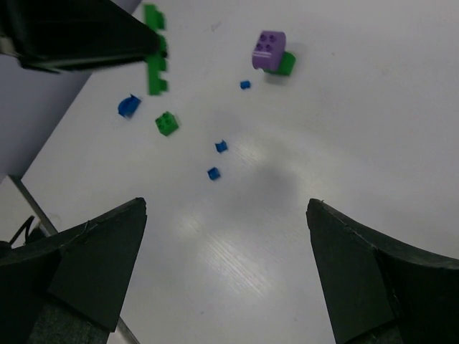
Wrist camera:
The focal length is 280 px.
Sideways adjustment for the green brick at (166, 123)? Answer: The arm's lateral step to align the jaws with the green brick at (166, 123) is 12.0 centimeters to the left.
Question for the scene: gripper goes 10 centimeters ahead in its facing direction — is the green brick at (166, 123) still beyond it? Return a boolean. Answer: True
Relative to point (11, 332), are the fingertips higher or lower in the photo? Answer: In the photo, the fingertips appear higher than point (11, 332).
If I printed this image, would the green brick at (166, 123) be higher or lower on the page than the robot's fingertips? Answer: The green brick at (166, 123) is higher in the image.
